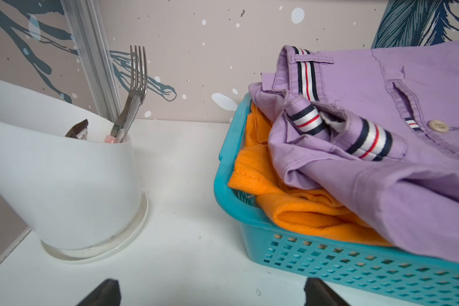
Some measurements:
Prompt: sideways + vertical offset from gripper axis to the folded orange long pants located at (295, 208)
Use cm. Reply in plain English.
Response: To point right at the folded orange long pants located at (295, 208), I need to shift 4.5 centimeters right and 2.2 centimeters up.

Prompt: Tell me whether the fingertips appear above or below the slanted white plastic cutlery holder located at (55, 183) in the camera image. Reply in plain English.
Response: In the camera image, the fingertips are below the slanted white plastic cutlery holder located at (55, 183).

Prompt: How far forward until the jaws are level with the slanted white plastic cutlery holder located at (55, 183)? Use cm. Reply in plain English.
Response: The approach depth from the fingertips to the slanted white plastic cutlery holder located at (55, 183) is about 6.9 centimeters.

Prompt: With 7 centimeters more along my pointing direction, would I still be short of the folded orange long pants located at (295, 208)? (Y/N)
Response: N

